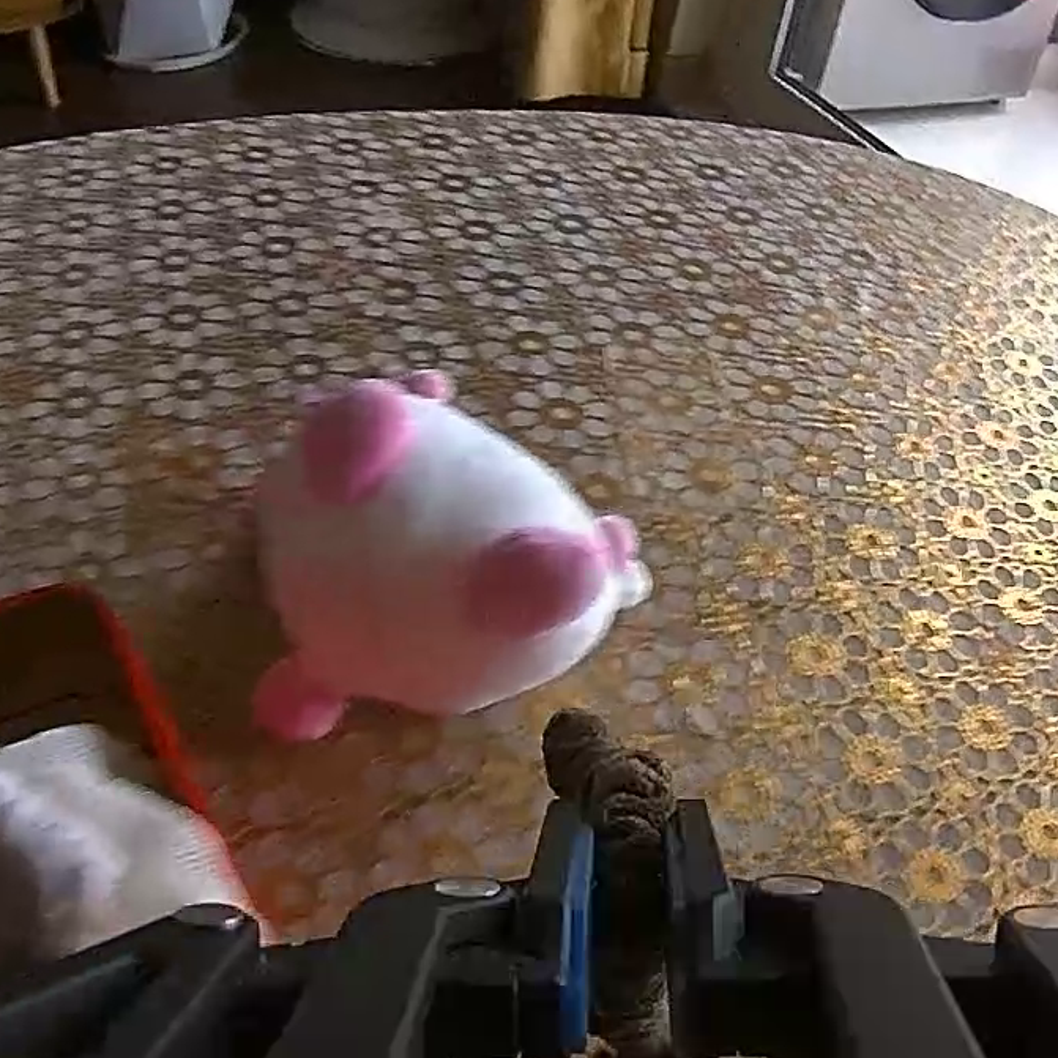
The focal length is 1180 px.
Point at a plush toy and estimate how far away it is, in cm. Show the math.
Location: (439, 574)
Endpoints: (404, 381), (463, 712)
Size in the image = sqrt((463 - 404)**2 + (712 - 381)**2) = 336 px
Real size ~ 9.9 cm
Distance from the camera = focal length * real size / size in the image = 1180 * 9.9 / 336 = 34.8 cm
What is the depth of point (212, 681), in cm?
37.4
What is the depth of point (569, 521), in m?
0.35
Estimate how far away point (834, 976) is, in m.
0.08
